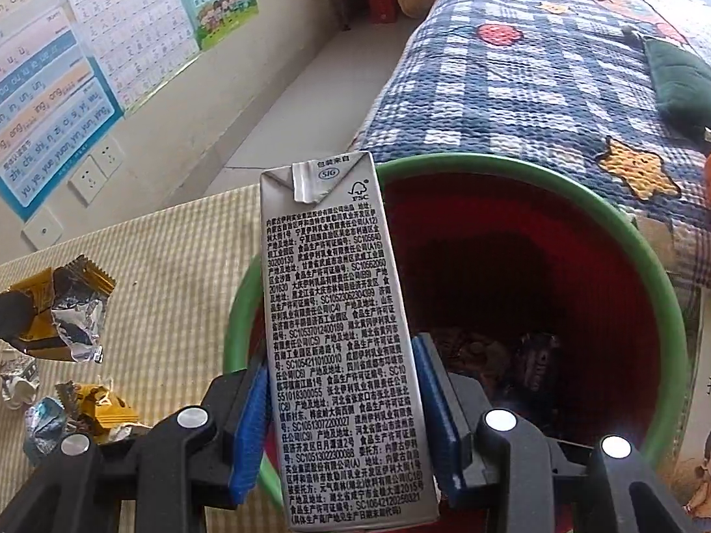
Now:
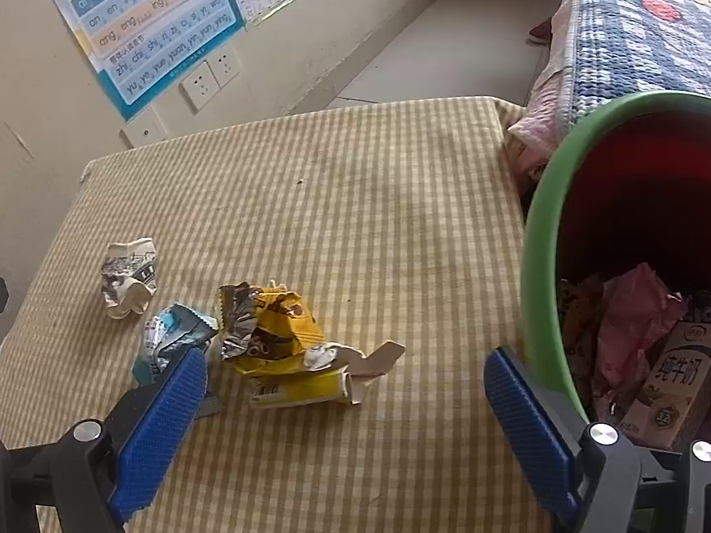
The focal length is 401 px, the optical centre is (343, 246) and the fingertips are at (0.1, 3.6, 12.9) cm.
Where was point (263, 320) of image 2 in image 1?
[85, 407]
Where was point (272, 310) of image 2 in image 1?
[89, 400]
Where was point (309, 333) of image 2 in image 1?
[117, 415]
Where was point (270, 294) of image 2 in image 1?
[86, 389]
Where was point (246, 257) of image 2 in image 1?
[96, 353]
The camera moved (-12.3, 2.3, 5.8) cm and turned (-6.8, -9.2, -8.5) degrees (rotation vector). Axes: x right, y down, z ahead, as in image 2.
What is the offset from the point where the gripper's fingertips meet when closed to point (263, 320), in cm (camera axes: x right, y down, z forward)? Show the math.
Same point in image 1: (85, 407)
Lens distortion: too large to triangulate
Depth ≈ 22.1 cm
Right of the camera ≈ -4.5 cm
Down from the camera ≈ 4.2 cm
Offset = (right, down, depth) - fingertips = (-4.5, 4.2, 22.1) - (0.1, 3.6, 12.9) = (-4.6, 0.6, 9.2) cm
Between the fingers? no
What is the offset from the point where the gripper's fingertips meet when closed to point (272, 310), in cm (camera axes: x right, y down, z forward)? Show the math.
Same point in image 1: (89, 400)
Lens distortion: too large to triangulate
Depth ≈ 22.4 cm
Right of the camera = (x - centre x) × depth / focal length = (272 - 343) × 22.4 / 401 = -4.0 cm
Down from the camera = (y - centre y) × depth / focal length = (310 - 246) × 22.4 / 401 = 3.6 cm
Offset = (right, down, depth) - fingertips = (-4.0, 3.6, 22.4) - (0.1, 3.6, 12.9) = (-4.1, 0.0, 9.5) cm
Between the fingers? no
